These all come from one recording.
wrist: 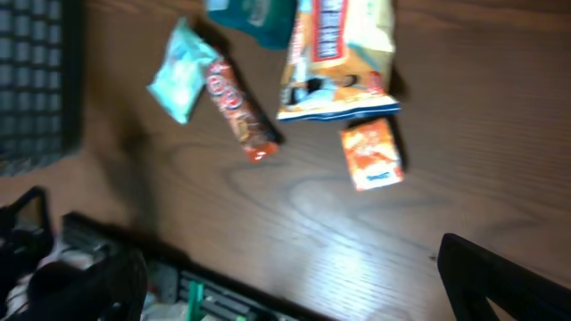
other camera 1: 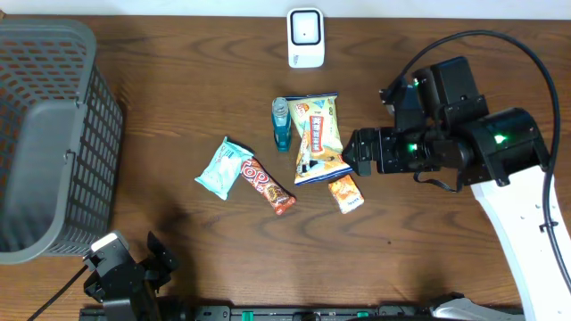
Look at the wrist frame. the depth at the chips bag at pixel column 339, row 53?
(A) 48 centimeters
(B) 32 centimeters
B
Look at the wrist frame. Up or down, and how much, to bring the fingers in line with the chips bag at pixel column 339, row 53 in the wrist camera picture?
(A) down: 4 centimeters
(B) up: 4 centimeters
B
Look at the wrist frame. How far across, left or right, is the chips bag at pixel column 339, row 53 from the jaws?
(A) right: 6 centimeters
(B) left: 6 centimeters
A
